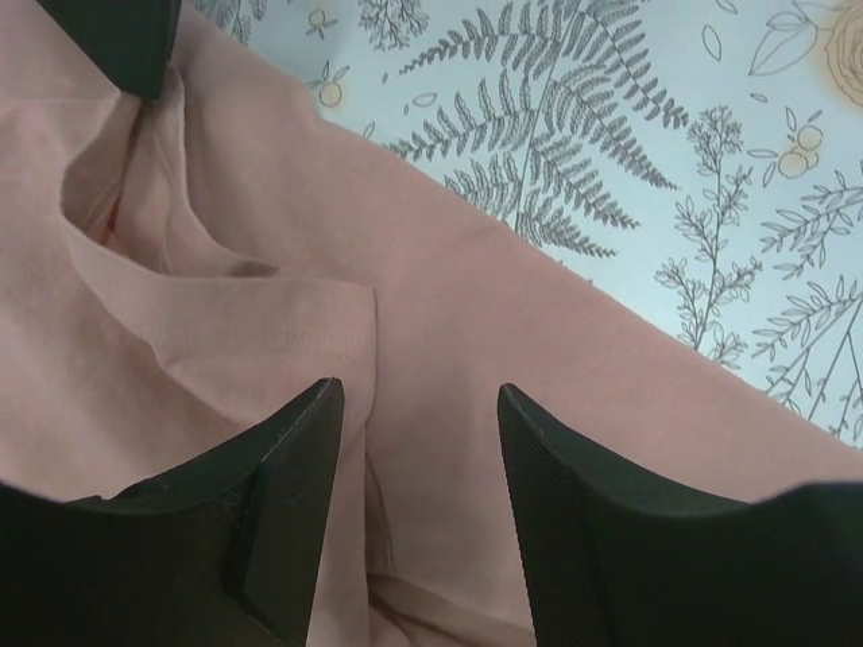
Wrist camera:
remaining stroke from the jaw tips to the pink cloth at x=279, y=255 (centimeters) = 5
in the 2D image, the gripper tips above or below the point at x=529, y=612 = above
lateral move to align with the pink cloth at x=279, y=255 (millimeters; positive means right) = -48
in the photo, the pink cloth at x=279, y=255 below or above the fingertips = above
